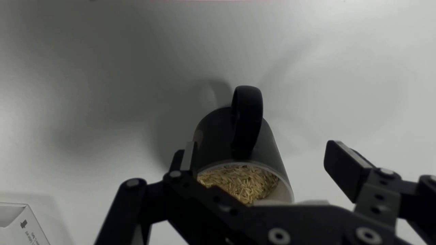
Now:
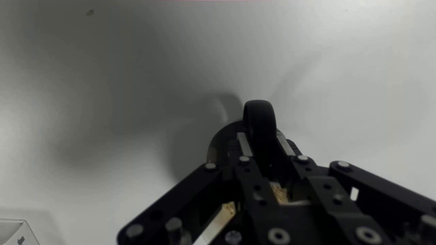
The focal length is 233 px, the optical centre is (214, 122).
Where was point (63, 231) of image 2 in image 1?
[64, 215]
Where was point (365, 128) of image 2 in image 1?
[354, 114]
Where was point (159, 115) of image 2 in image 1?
[152, 101]
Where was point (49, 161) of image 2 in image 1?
[47, 147]
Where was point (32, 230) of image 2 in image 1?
[34, 214]
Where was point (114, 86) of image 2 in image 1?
[108, 73]
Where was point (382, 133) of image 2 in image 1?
[371, 119]
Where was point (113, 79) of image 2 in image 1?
[106, 65]
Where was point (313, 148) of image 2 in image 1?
[304, 133]
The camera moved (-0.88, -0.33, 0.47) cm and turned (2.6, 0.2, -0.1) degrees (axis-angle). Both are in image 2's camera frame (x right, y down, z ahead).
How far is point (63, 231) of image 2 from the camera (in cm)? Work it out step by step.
Match in image 1: (64, 215)
Lens distortion: small
With the camera's turn undone = (64, 215) rotated by (-2.6, -0.2, 0.1) degrees = (60, 227)
Shift in y = 227 - 231 = -4 px, too small to triangulate
Estimated depth ~ 33.3 cm
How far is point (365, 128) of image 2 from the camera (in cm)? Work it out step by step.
Match in image 1: (354, 114)
Lens distortion: small
With the camera's turn undone = (354, 114) rotated by (-2.6, -0.2, 0.1) degrees = (353, 125)
Shift in x = 353 - 365 = -12 px
Pixels from centre = 353 - 214 = 139 px
Depth = (focal length * move right - pixels from centre * move ahead) / shift = (233 * (-0.88) - 139 * 0.47) / (-12) = (-205.04 - 65.33) / (-12) = -270.37 / (-12) = 22.5 cm
